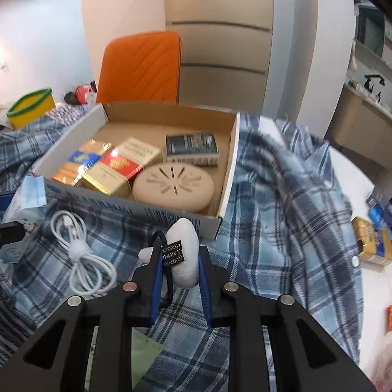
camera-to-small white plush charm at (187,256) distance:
4.0 inches
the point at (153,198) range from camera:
6.1 inches
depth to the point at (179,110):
10.3 inches
